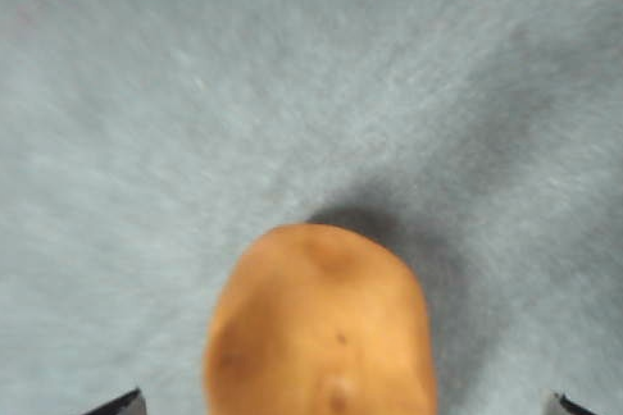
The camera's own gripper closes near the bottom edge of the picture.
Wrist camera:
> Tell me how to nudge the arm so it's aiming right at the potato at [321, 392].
left 0.3 inches, up 0.1 inches
